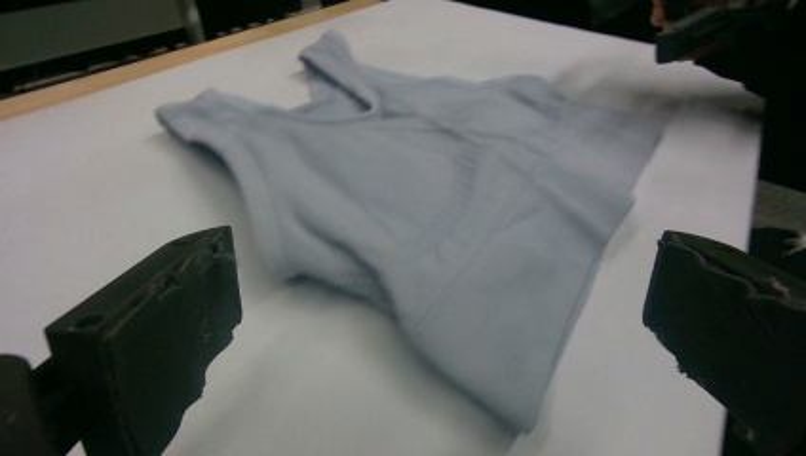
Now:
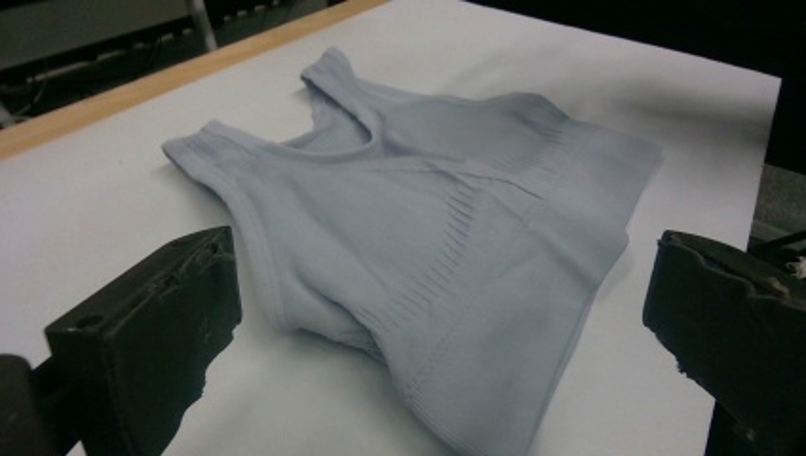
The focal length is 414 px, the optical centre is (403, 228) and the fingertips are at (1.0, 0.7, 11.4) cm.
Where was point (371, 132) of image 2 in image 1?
[370, 104]
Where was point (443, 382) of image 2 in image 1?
[452, 322]
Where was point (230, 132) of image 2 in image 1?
[228, 97]
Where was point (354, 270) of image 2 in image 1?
[357, 216]
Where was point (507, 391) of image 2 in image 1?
[518, 335]
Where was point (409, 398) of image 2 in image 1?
[418, 336]
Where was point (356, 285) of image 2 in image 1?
[359, 229]
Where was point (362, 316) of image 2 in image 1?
[366, 256]
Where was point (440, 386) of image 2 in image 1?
[449, 326]
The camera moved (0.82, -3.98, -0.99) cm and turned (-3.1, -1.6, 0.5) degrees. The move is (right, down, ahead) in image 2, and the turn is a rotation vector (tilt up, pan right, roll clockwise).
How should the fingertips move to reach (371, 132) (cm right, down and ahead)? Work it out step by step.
Match in image 1: (370, 104)
Lens distortion: small
Corrected for the turn = (370, 104) rotated by (3.1, 1.6, -0.5) degrees = (380, 80)
Shift in y = 80 - 132 = -52 px
Pixels from centre = 80 - 228 = -148 px
Depth = (focal length * move down - pixels from centre * move ahead) / shift = (414 * (-3.98) - (-148) * (-0.99)) / (-52) = (-1647.72 - 146.52) / (-52) = -1794.24 / (-52) = 34.5 cm
Right of the camera = (x - centre x) * depth / focal length = (371 - 403) * 34.5 / 414 = -2.7 cm
Down from the camera = (y - centre y) * depth / focal length = (132 - 228) * 34.5 / 414 = -8.0 cm
From the fingertips = (right, down, depth) - fingertips = (-2.7, -8.0, 34.5) - (1.0, 0.7, 11.4) = (-3.7, -8.7, 23.1) cm
Between the fingers? no
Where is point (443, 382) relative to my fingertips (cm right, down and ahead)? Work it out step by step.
Match in image 1: (452, 322)
Lens distortion: small
Corrected for the turn = (452, 322) rotated by (3.1, 1.6, -0.5) degrees = (464, 299)
Shift in y = 299 - 382 = -83 px
Pixels from centre = 299 - 228 = 71 px
Depth = (focal length * move down - pixels from centre * move ahead) / shift = (414 * (-3.98) - 71 * (-0.99)) / (-83) = (-1647.72 - (-70.29)) / (-83) = -1577.43 / (-83) = 19.0 cm
Right of the camera = (x - centre x) * depth / focal length = (443 - 403) * 19.0 / 414 = 1.8 cm
Down from the camera = (y - centre y) * depth / focal length = (382 - 228) * 19.0 / 414 = 7.1 cm
From the fingertips = (right, down, depth) - fingertips = (1.8, 7.1, 19.0) - (1.0, 0.7, 11.4) = (0.8, 6.4, 7.6) cm
Between the fingers? no
